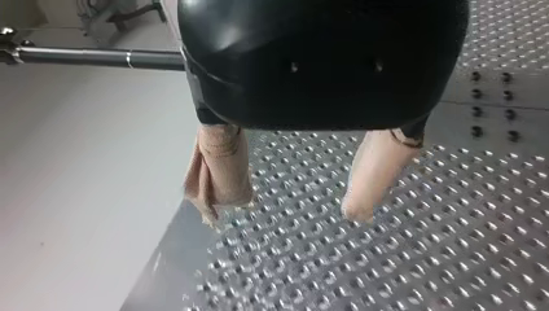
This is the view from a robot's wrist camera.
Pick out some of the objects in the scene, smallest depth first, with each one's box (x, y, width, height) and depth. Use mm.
black screw: [508, 131, 13, 12], 371 mm
black screw: [471, 126, 12, 11], 383 mm
black screw: [505, 109, 12, 12], 392 mm
black metal pole: [12, 45, 173, 26], 630 mm

